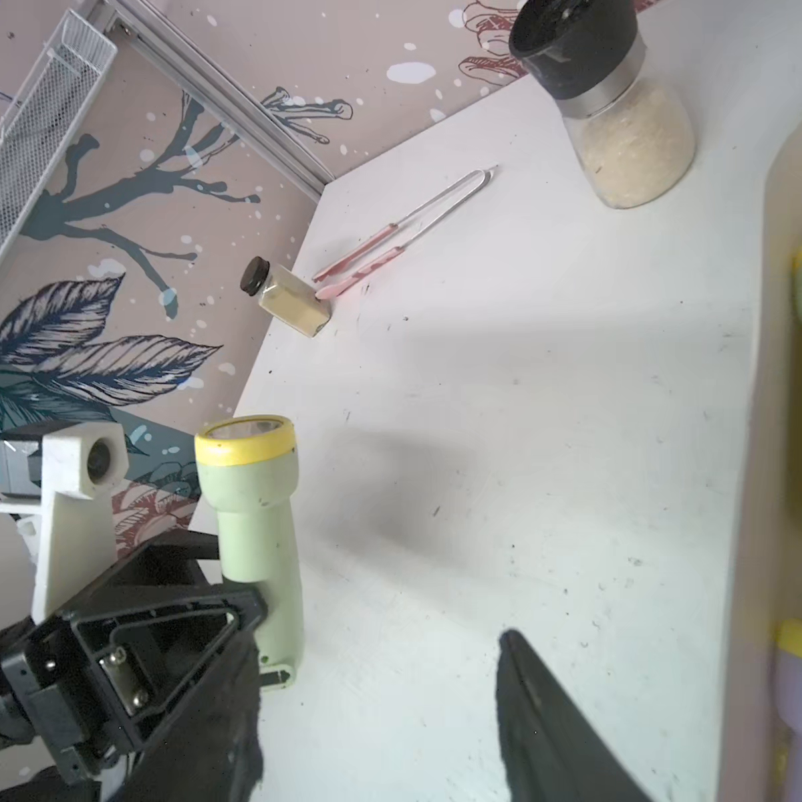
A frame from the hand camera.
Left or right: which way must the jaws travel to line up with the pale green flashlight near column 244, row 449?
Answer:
left
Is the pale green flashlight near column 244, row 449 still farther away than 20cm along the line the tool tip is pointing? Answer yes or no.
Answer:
no
